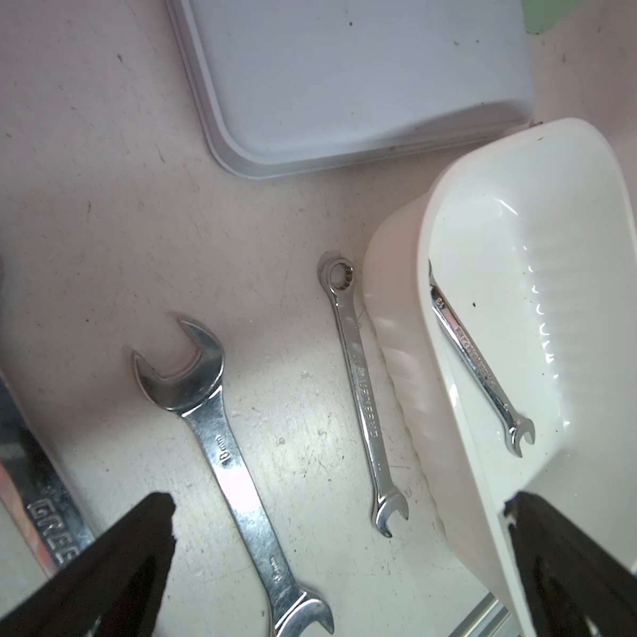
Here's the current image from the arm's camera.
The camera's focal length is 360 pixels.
Relative to my gripper, is the small wrench at column 391, row 500 on the left or the right? Use a full sentence. Answer: Relative to the gripper, the small wrench at column 391, row 500 is on the right.
How far must I push the gripper forward so the fingertips line up with the small wrench at column 391, row 500? Use a full sentence. Answer: To be level with the small wrench at column 391, row 500, the gripper must still advance 0.074 metres.
